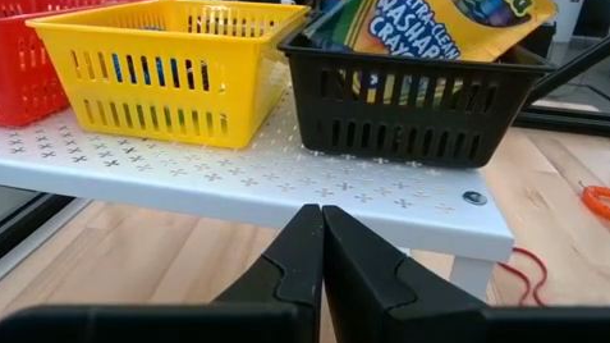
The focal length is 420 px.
Q: distance camera the white shelf at 192,177
Report lengths in inches. Round it.
A: 7
Q: distance camera the point at 450,60
Report lengths in inches. Round it.
A: 7
Q: distance camera the point at 431,63
Report lengths in inches. Round it.
A: 7
Q: distance camera the point at 348,152
Report lengths in inches. Round it.
A: 8
